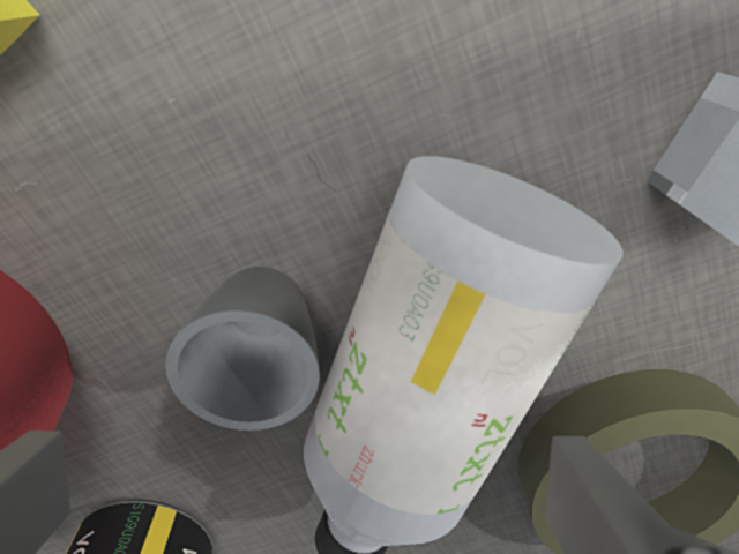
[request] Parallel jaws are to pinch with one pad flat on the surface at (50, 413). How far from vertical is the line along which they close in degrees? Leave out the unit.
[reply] 85
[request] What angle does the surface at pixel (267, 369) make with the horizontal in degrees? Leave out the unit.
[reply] 79
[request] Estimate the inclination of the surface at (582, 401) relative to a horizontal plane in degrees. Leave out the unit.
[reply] 90
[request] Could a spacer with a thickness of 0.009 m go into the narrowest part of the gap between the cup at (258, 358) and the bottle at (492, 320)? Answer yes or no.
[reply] no
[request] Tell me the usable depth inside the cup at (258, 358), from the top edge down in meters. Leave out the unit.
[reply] 0.039
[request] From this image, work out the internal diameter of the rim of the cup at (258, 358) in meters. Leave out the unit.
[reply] 0.041
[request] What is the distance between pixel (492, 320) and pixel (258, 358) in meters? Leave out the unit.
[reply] 0.101
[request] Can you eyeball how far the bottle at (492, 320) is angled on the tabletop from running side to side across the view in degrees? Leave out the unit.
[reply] 72
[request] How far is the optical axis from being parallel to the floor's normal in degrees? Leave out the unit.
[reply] 29
